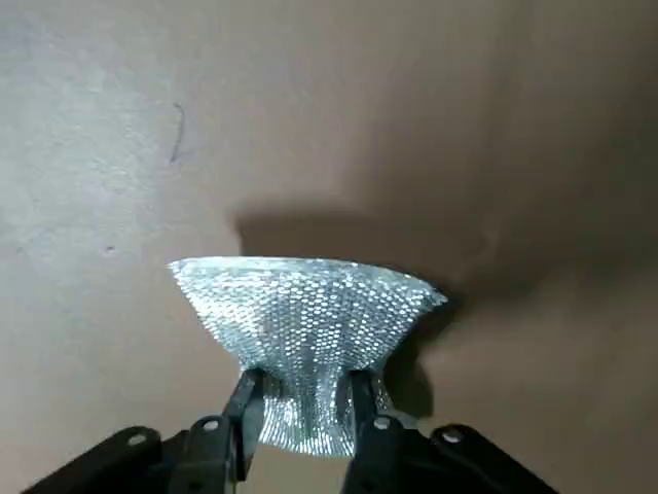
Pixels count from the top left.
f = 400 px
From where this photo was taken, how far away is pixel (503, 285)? 15.0 cm
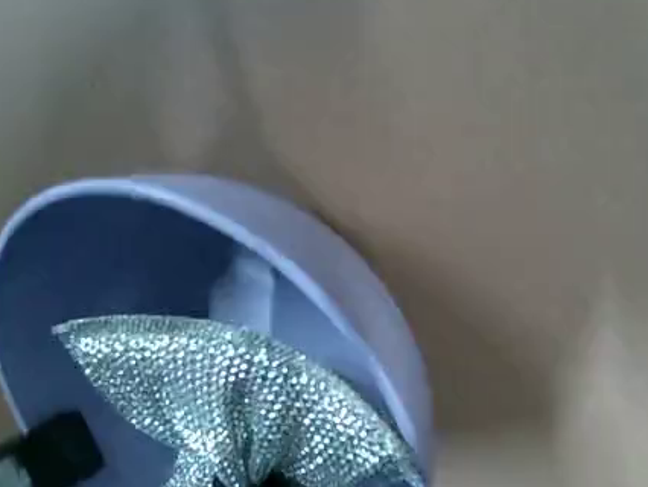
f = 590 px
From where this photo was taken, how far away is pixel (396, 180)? 15.6 cm
